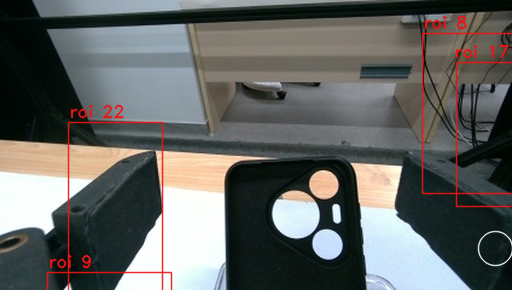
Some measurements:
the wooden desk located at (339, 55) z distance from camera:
1.19 meters
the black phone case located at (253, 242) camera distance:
0.16 meters
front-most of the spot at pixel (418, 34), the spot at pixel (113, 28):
the spot at pixel (418, 34)
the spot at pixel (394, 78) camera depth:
1.20 meters
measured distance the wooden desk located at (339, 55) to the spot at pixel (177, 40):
0.76 meters
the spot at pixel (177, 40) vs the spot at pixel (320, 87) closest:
the spot at pixel (177, 40)
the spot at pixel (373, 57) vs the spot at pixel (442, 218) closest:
the spot at pixel (442, 218)
